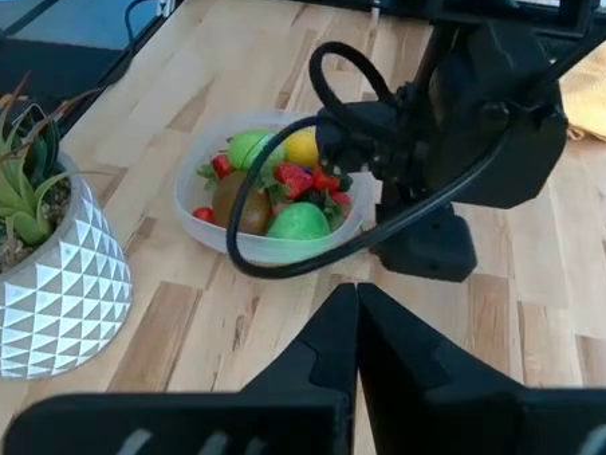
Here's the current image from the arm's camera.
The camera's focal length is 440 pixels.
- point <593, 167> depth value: 18.7 inches
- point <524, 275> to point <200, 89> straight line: 16.7 inches
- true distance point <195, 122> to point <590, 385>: 18.1 inches
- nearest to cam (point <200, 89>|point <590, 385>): point <590, 385>
